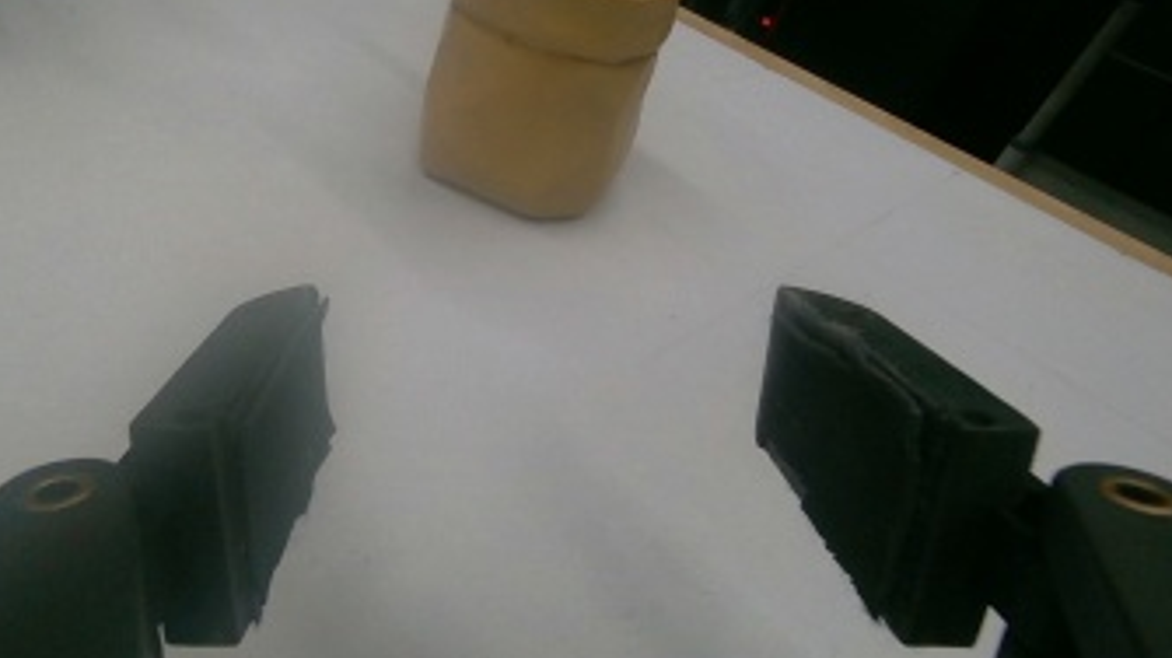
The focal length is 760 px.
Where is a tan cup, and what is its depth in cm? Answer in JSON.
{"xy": [554, 33], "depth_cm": 21.2}
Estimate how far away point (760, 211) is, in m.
0.30
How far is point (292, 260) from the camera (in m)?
0.21
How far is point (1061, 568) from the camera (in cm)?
6.1
